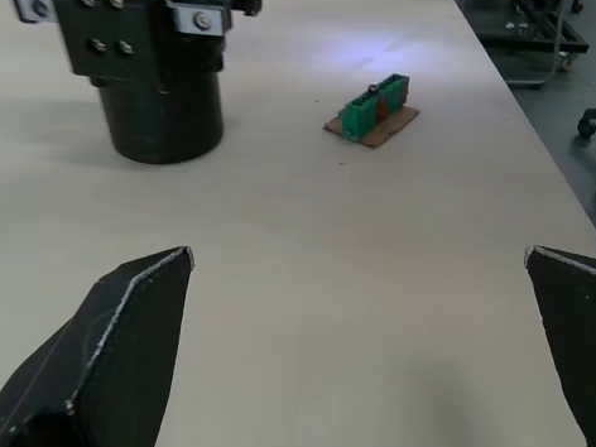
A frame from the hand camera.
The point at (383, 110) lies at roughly 8.8 in from the camera.
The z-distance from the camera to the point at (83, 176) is 7.8 in.
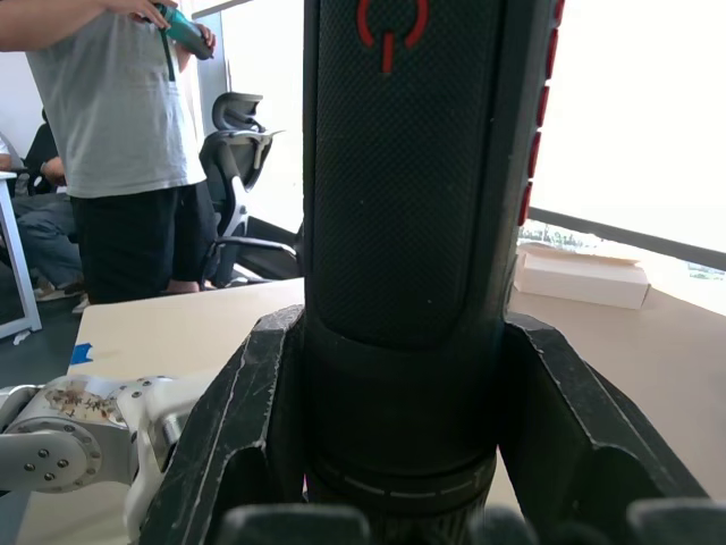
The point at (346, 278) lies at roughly 2.6 in from the camera.
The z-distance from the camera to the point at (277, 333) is 3.0 in.
